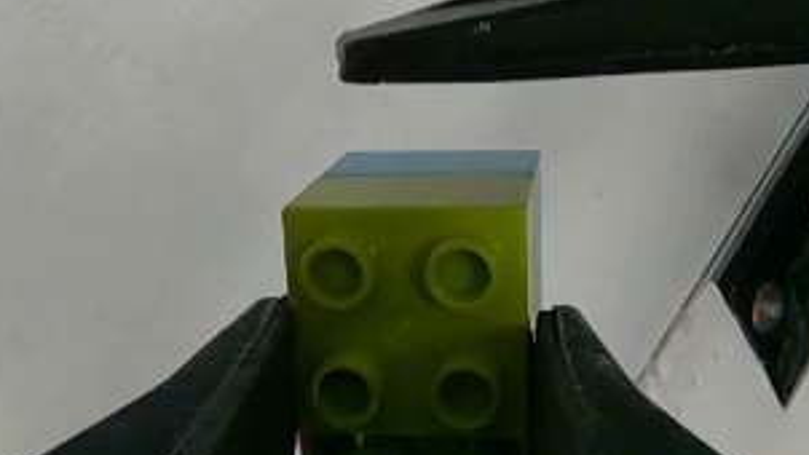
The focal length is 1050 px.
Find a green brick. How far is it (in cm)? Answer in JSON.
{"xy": [408, 266], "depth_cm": 13.1}
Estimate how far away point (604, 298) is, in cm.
48.0
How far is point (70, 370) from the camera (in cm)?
31.2
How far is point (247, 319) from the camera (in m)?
0.136
